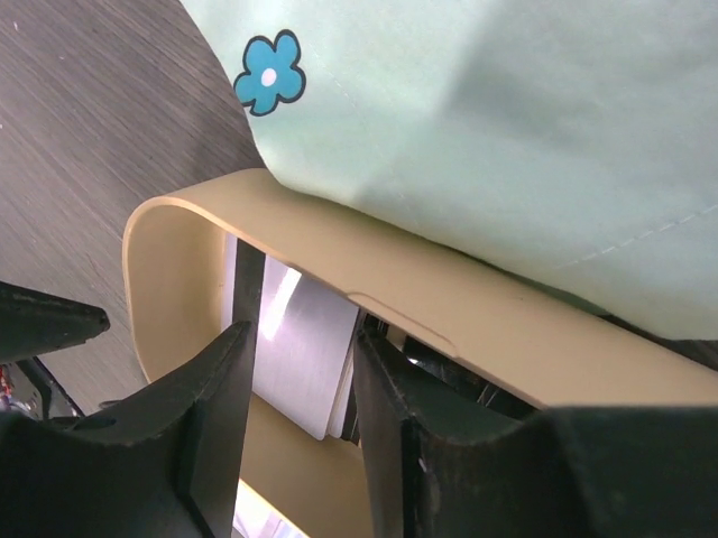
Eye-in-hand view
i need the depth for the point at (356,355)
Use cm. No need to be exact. 14
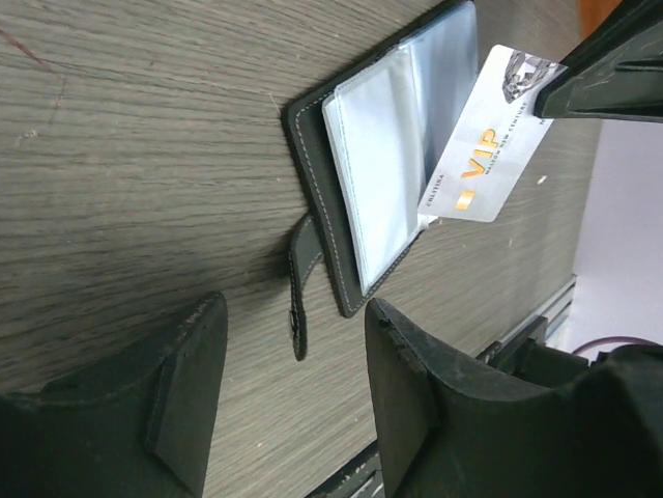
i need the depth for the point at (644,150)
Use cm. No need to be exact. 64
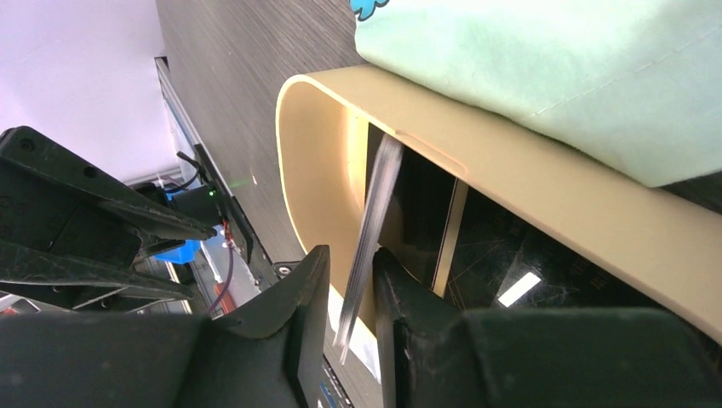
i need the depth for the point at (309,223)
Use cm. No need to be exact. 20
